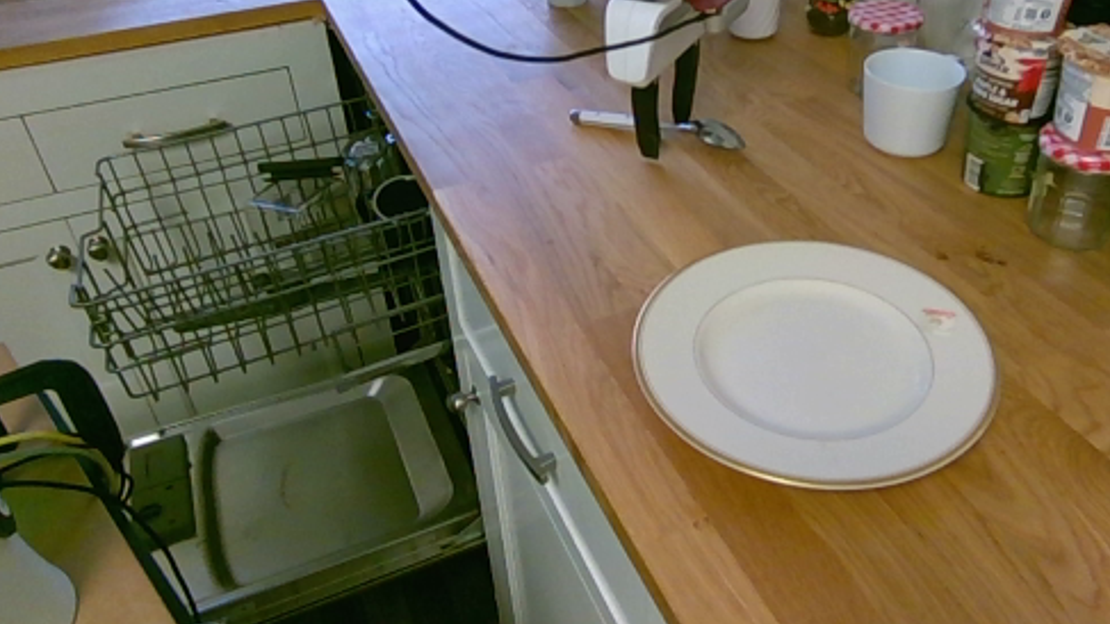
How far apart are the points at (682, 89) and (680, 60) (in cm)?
3.3
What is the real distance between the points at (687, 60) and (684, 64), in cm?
0.6
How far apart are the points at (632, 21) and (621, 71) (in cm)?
4.7
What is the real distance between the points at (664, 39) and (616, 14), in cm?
6.1
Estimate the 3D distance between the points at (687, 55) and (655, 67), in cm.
11.5
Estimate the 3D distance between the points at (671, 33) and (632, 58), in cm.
6.6
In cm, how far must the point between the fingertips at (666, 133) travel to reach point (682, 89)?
5.2
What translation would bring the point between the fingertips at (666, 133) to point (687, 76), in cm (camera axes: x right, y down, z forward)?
2.2, -6.0, 0.4
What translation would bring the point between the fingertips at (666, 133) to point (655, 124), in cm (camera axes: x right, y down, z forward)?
-1.1, -0.4, -6.5
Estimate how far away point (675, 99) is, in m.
0.938
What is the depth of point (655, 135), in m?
0.860
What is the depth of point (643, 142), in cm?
87.2
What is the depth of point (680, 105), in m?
0.940
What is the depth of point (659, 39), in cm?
79.7
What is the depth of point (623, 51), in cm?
77.2
